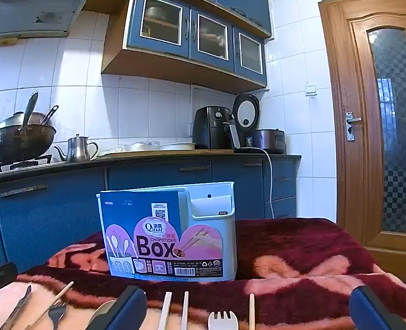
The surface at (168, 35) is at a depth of 117.4 centimeters.
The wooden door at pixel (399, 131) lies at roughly 106.7 centimeters from the camera.
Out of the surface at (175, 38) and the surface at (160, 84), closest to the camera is the surface at (175, 38).
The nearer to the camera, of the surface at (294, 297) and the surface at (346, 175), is the surface at (294, 297).
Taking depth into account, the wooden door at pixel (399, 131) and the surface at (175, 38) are 133.2 centimeters apart.
